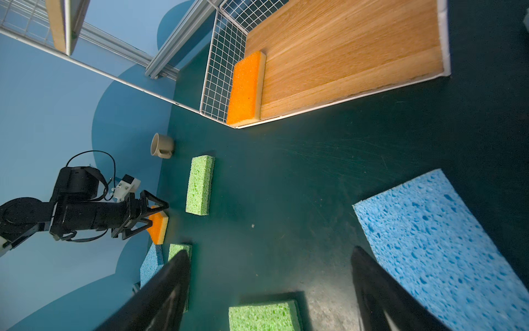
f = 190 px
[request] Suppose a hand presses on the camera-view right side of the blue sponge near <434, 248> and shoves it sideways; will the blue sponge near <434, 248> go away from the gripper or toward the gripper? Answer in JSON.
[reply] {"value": "toward the gripper"}
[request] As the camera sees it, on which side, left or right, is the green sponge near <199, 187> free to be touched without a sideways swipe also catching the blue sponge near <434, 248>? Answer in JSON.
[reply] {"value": "left"}
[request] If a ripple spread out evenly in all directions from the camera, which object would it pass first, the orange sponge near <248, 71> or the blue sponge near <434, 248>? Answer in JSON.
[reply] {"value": "the blue sponge"}
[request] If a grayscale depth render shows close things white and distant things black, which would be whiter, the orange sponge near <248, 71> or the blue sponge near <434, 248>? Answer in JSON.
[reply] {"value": "the blue sponge"}
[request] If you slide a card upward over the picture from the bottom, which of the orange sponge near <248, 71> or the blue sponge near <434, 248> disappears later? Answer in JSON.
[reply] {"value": "the orange sponge"}
